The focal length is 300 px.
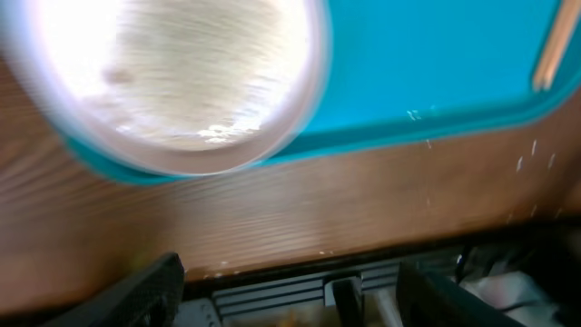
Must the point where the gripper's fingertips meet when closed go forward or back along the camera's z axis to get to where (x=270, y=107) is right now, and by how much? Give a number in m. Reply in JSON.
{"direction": "forward", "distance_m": 0.132}

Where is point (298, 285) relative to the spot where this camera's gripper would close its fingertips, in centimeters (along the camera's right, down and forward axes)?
(0.9, 11.0, 25.3)

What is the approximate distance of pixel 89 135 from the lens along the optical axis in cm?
21.3

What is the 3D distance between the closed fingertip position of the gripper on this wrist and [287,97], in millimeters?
153

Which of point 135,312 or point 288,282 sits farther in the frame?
point 288,282

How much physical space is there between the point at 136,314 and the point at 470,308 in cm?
7.5

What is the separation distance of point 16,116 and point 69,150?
3.9cm

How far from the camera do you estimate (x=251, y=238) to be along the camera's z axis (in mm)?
318

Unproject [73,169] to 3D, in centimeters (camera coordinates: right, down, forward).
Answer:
(-18.1, 0.4, 24.3)

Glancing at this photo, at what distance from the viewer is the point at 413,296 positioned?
0.277 ft

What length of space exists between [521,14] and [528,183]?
0.649 ft

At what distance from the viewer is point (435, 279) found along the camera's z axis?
7.5cm

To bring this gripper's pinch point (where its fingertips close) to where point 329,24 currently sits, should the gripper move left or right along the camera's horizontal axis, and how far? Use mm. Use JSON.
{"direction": "right", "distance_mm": 28}

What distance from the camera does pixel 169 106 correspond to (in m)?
0.219

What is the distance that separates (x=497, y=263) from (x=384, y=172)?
212 mm

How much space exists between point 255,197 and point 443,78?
19.6 cm

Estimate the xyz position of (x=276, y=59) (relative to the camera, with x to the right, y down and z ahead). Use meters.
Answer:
(-0.010, -0.074, 0.209)

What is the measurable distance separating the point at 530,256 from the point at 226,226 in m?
0.356

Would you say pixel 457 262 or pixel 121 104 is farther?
pixel 457 262

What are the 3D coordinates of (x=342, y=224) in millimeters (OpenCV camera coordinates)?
(57, 67, 326)

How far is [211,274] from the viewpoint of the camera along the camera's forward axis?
1.119 ft

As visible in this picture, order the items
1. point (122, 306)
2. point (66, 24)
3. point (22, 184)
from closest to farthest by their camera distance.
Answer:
point (122, 306), point (66, 24), point (22, 184)

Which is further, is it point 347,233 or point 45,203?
point 347,233

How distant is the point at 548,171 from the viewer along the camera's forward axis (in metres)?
0.326

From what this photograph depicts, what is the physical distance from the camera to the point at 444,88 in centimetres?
24.7

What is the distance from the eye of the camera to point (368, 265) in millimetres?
348

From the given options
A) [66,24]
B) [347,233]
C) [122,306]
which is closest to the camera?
[122,306]
